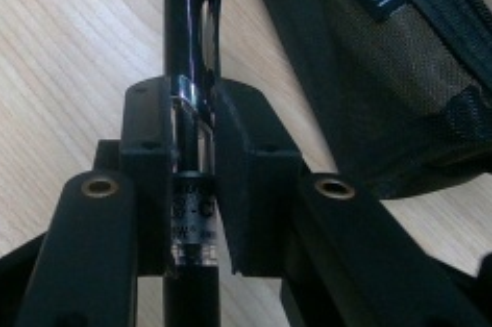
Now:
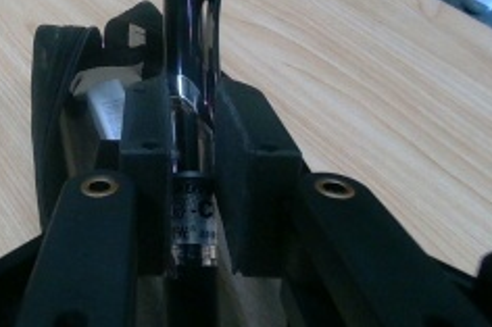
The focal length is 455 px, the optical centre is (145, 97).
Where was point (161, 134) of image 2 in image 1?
on the gripper
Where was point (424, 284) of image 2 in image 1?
on the gripper
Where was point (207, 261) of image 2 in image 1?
on the gripper
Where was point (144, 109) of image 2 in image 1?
on the gripper
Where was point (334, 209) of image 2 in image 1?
on the gripper
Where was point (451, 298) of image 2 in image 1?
on the gripper
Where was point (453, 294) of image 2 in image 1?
on the gripper
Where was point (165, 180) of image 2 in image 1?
on the gripper
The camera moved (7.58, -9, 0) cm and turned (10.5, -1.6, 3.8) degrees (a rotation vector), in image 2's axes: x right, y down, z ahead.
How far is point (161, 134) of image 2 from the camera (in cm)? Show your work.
Same point in image 1: it moves with the camera, so can't triangulate
Estimated depth ≈ 8.2 cm
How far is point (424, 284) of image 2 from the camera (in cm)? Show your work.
Same point in image 1: it moves with the camera, so can't triangulate
Estimated depth ≈ 5.3 cm
